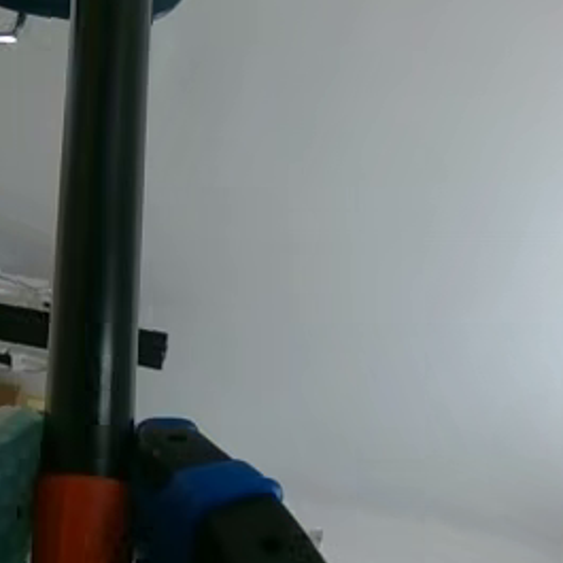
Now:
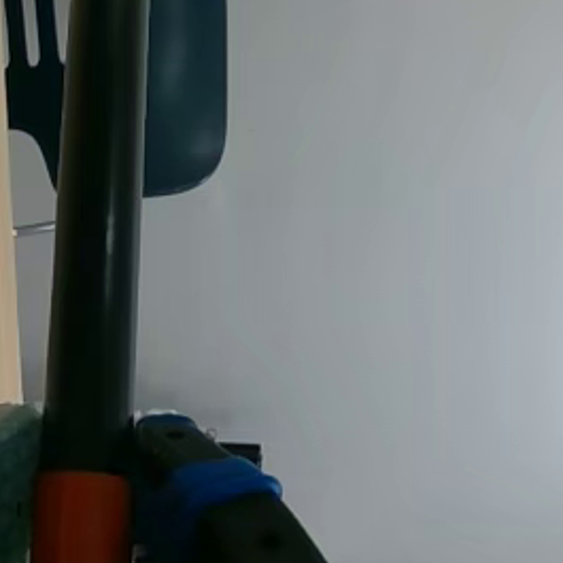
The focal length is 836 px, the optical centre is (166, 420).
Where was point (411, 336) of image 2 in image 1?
[345, 241]
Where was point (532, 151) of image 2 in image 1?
[517, 56]
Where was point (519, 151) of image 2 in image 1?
[504, 53]
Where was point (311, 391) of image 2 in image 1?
[229, 284]
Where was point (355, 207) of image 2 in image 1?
[316, 85]
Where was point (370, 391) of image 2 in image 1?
[291, 293]
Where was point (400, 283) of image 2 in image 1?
[346, 181]
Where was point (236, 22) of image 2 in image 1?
out of view
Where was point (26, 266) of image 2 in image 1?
out of view
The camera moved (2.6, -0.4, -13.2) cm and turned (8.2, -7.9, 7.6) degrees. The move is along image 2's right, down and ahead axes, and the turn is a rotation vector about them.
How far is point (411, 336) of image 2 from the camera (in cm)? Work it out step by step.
In image 1: (345, 241)
Lens distortion: small
Corrected for the turn = (345, 241) rotated by (-8.2, 7.9, -7.6) degrees = (446, 329)
Disparity in x = 446 - 411 = 35 px
Pixels from centre = 446 - 166 = 280 px
Depth = (focal length × move right - pixels from centre × move ahead) / disparity = (836 × 2.6 - 280 × (-13.2)) / 35 = (2173.6 - (-3696)) / 35 = 5869.6 / 35 = 167.7 cm
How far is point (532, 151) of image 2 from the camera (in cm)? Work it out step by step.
In image 1: (517, 56)
Lens distortion: too large to triangulate
Estimated depth ≈ 129.9 cm
